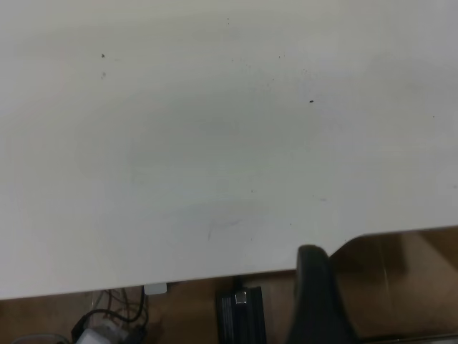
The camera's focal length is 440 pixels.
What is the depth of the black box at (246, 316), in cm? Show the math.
Actual size ≈ 12.8 cm
Edge pixels: (217, 318), (263, 315)
Apparent size = sqrt((263 - 217)^2 + (318 - 315)^2) = 46 px
Depth = focal length * actual size / apparent size = 440 * 12.8 / 46 = 122.4 cm
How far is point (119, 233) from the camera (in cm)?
40.6
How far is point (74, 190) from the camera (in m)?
0.41
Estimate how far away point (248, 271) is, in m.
0.40
